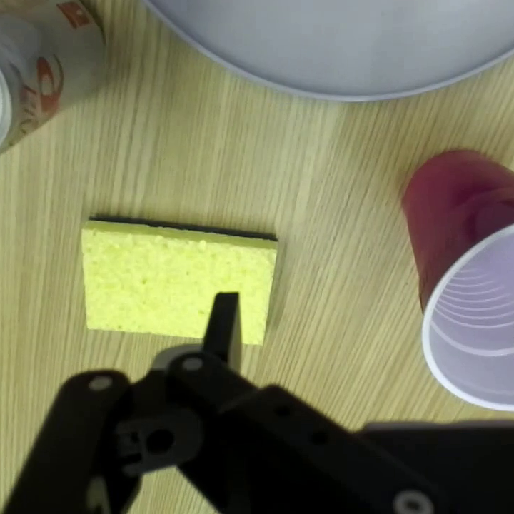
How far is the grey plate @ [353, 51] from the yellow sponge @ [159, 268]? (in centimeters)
~15.8 cm.
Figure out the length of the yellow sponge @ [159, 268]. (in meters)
~0.109 m.
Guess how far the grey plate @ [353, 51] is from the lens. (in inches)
~10.1 in.
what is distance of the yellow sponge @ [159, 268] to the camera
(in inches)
~12.0 in.
